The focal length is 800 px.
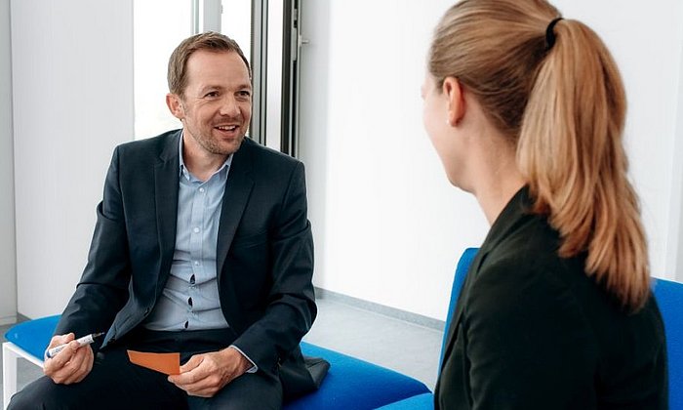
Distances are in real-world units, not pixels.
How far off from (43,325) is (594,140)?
6.42ft

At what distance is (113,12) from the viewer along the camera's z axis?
3574 mm

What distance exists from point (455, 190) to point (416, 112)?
0.46 metres

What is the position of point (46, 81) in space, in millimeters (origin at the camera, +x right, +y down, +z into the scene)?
(-1352, -565, 3650)

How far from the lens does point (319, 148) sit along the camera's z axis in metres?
4.70

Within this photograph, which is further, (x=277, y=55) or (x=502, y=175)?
(x=277, y=55)

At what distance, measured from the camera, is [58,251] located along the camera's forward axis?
3703 millimetres

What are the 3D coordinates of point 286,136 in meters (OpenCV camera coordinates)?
(-0.33, -0.41, 4.71)

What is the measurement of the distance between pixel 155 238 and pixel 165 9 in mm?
2480

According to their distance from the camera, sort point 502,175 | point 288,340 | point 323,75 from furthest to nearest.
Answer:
1. point 323,75
2. point 288,340
3. point 502,175

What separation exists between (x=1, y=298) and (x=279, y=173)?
248cm

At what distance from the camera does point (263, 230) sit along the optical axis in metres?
2.07

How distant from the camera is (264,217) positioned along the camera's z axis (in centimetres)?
207

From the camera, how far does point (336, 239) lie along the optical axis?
15.5 feet

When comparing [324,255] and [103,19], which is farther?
[324,255]

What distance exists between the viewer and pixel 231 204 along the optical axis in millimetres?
2064

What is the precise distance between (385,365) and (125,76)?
1.77 m

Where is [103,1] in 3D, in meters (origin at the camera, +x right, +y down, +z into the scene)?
(-1.06, -0.91, 3.57)

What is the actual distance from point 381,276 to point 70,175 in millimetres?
1773

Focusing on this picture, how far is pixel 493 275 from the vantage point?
88 cm

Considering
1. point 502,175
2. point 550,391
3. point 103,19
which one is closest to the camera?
point 550,391

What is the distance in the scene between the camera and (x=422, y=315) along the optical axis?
4316mm

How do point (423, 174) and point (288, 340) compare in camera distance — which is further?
point (423, 174)
